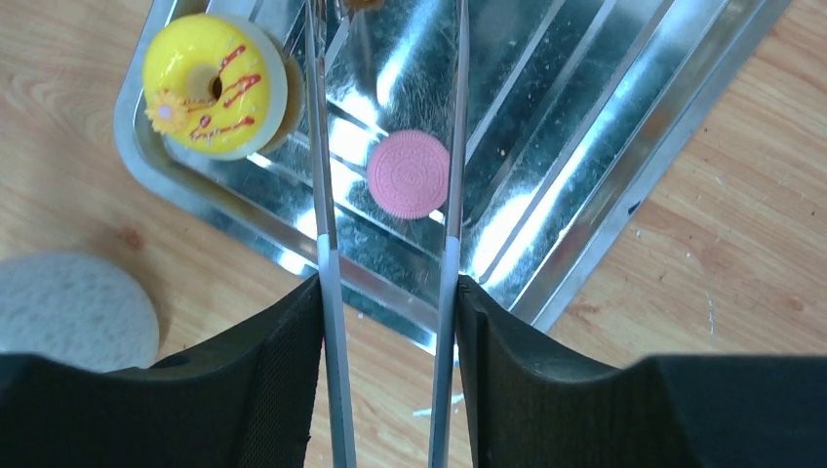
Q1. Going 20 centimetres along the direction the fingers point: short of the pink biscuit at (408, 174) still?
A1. No.

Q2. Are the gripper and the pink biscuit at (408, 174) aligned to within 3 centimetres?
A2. Yes.

